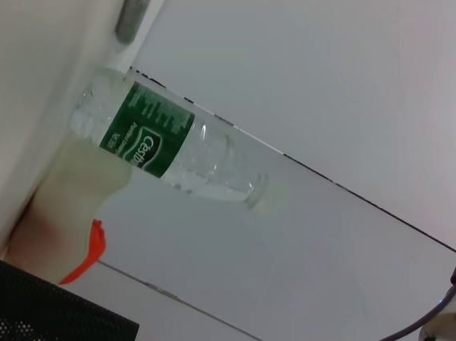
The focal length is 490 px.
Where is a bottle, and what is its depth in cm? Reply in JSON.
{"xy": [120, 115], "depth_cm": 35.0}
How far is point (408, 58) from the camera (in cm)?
80.1
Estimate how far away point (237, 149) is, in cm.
39.2
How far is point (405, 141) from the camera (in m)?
0.898
